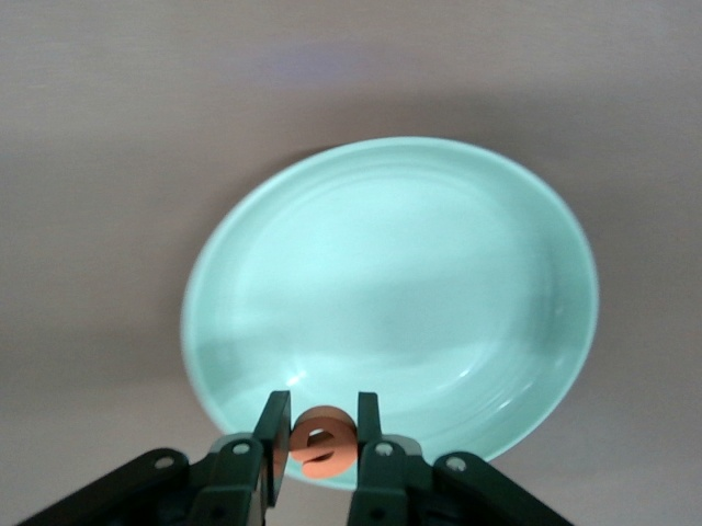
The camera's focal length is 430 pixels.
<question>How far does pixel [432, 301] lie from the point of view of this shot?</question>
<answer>0.222 m.</answer>
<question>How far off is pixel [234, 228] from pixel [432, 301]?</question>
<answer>0.107 m.</answer>
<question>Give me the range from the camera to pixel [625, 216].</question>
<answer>0.217 m.</answer>
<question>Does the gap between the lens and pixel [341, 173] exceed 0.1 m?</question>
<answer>Yes.</answer>
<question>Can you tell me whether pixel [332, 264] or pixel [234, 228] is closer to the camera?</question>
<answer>Pixel [234, 228].</answer>
